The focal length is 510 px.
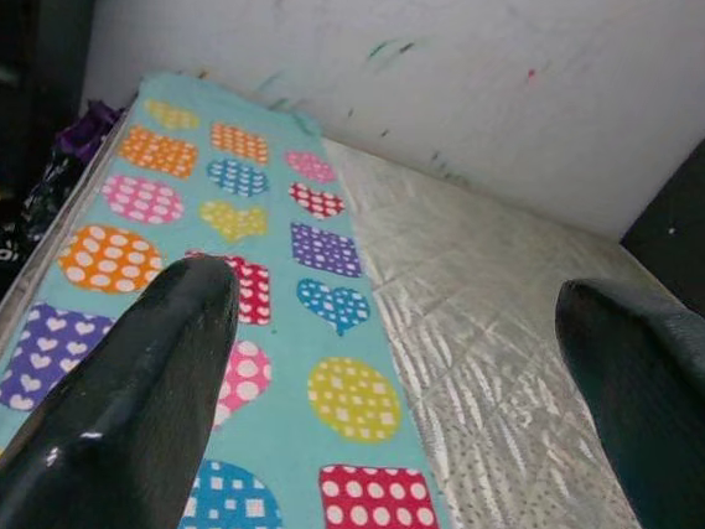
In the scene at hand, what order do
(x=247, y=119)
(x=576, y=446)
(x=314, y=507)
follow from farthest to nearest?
1. (x=247, y=119)
2. (x=576, y=446)
3. (x=314, y=507)

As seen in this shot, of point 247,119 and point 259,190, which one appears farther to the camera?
point 247,119

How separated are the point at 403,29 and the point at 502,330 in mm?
827

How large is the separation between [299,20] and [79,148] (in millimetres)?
593

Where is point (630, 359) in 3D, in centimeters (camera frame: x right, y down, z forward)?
(4.2, 1.5, 7.5)

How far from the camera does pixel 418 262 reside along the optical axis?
1.03 metres

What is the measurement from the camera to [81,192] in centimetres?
75.7

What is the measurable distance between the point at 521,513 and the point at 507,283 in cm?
60.4

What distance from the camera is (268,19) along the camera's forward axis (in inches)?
48.36

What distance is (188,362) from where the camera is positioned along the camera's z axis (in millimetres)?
75

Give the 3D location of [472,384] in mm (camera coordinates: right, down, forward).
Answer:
(188, 186, 776)

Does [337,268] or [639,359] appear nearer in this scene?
[639,359]

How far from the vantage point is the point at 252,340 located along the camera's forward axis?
65.5cm

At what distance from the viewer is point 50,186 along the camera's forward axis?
37.47 inches

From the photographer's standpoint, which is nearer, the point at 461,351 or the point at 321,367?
the point at 321,367

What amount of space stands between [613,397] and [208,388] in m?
0.07

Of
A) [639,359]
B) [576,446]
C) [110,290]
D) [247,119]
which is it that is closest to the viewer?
[639,359]

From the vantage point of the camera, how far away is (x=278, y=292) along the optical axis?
0.76 m

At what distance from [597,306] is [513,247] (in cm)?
131.0

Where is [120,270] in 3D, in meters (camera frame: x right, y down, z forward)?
(-0.294, 0.008, 0.653)

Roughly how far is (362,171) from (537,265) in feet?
1.69

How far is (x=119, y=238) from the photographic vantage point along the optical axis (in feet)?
2.29

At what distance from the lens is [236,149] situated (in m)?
1.06
